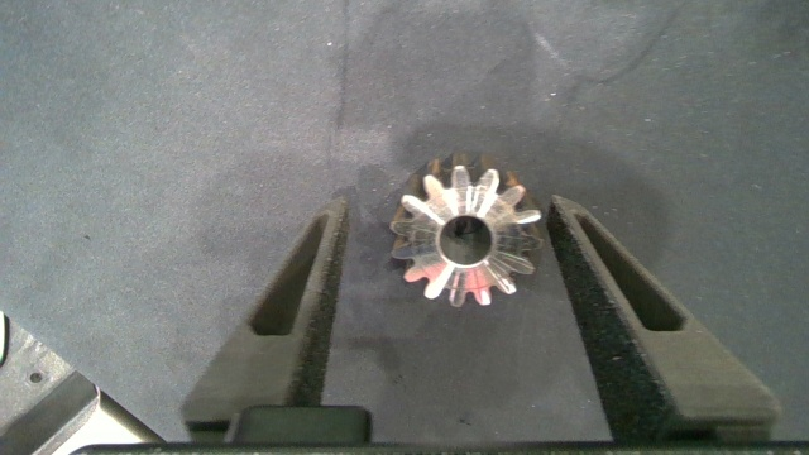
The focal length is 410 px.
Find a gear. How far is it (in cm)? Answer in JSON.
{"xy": [468, 244], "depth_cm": 12.0}
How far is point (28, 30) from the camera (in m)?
0.129
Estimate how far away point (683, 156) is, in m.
0.122
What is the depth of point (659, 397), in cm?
6.6
